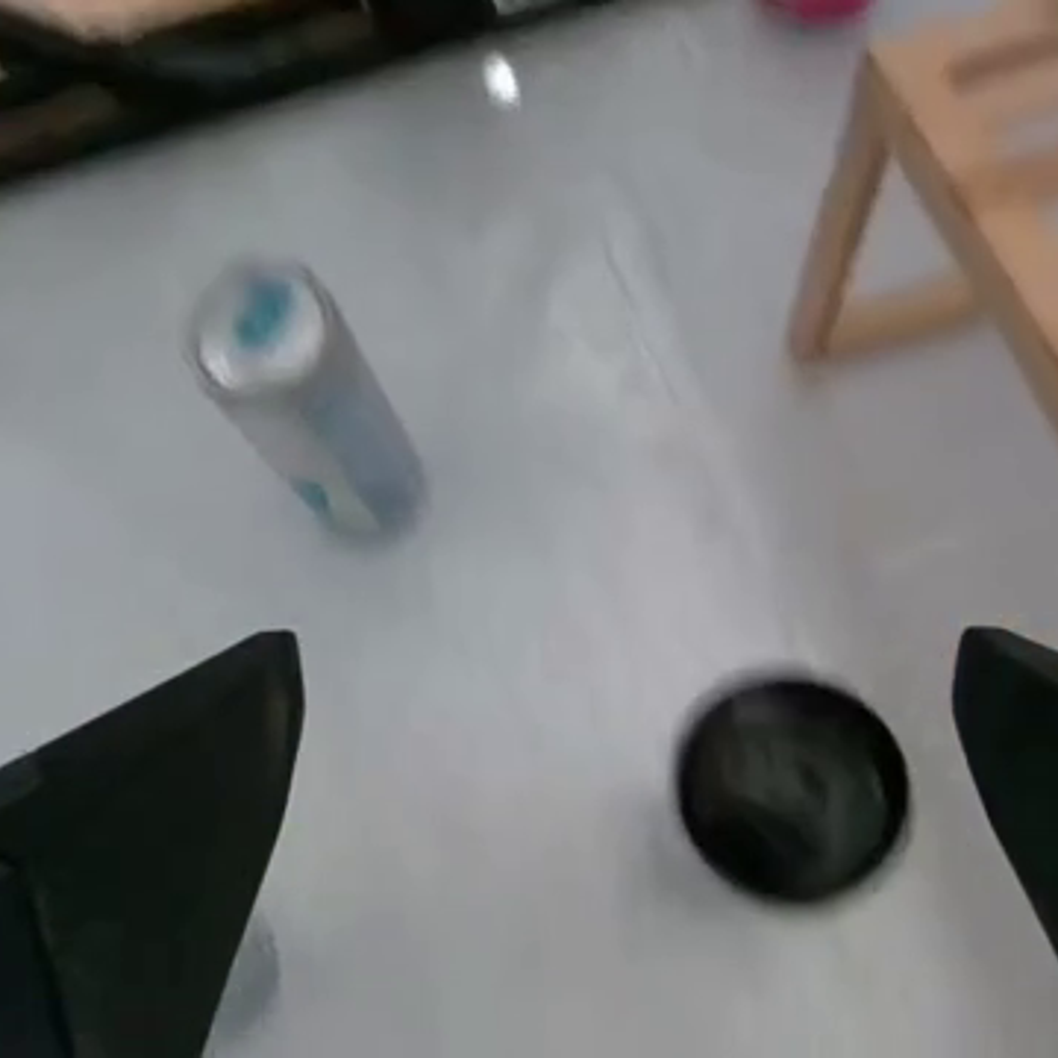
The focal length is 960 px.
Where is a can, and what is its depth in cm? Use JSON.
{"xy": [280, 362], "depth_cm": 30.4}
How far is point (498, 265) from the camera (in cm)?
47.4
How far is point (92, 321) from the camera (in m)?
0.485
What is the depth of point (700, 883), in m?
0.363
